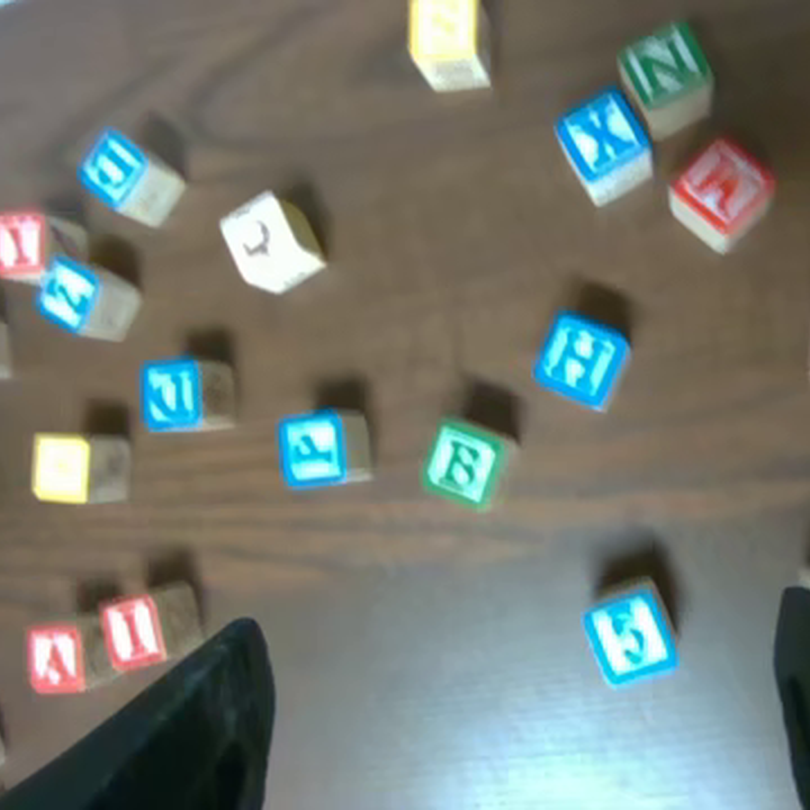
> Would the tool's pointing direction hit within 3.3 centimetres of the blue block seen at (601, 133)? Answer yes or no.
No
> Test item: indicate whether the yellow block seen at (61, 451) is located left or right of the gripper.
Left
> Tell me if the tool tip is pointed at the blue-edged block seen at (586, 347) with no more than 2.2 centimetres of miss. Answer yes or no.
No
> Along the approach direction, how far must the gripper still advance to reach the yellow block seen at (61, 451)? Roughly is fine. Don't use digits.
Twenty-four centimetres
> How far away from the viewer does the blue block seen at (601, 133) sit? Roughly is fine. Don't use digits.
Thirty centimetres
